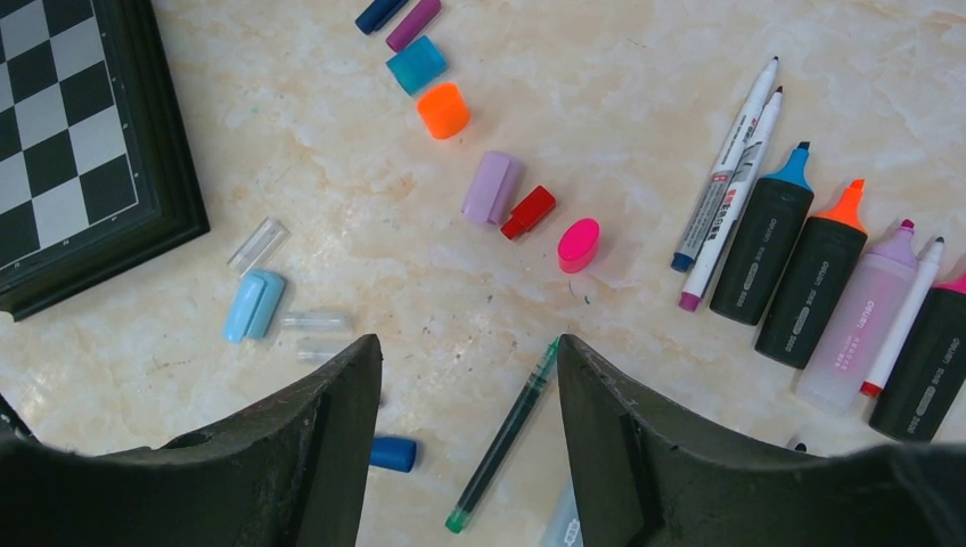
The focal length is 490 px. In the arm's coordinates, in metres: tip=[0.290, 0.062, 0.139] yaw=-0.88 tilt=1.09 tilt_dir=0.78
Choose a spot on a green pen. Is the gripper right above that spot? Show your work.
Green pen: pixel (541, 373)
Where the gripper would land: (513, 362)
Error right in the picture ≈ 0.016 m
Error up in the picture ≈ -0.006 m
Picture right, in the arm's axes = (cos(yaw), sin(yaw)) = (cos(-0.88), sin(-0.88)) = (0.637, -0.771)
Picture up, in the arm's axes = (-sin(yaw), cos(yaw)) = (0.771, 0.637)
Move = error right · picture right + error up · picture up = 0.016 · (0.637, -0.771) + (-0.006) · (0.771, 0.637) = (0.006, -0.016) m
Target = tip + move = (0.290, 0.062) + (0.006, -0.016) = (0.296, 0.046) m
Length of the move = √(0.006² + (-0.016)²) = 0.017 m
Lined up (within 0.02 m)? 0.017 < 0.02, so yes
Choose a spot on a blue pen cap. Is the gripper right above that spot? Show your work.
Blue pen cap: pixel (417, 63)
Where the gripper would land: (513, 362)
Error right in the picture ≈ -0.056 m
Error up in the picture ≈ 0.181 m
Picture right, in the arm's axes = (cos(yaw), sin(yaw)) = (cos(-0.88), sin(-0.88)) = (0.637, -0.771)
Picture up, in the arm's axes = (-sin(yaw), cos(yaw)) = (0.771, 0.637)
Move = error right · picture right + error up · picture up = -0.056 · (0.637, -0.771) + 0.181 · (0.771, 0.637) = (0.104, 0.158) m
Target = tip + move = (0.290, 0.062) + (0.104, 0.158) = (0.394, 0.220) m
Length of the move = √(0.104² + 0.158²) = 0.189 m
Lined up (within 0.02 m)? 0.189 ≥ 0.02, so no
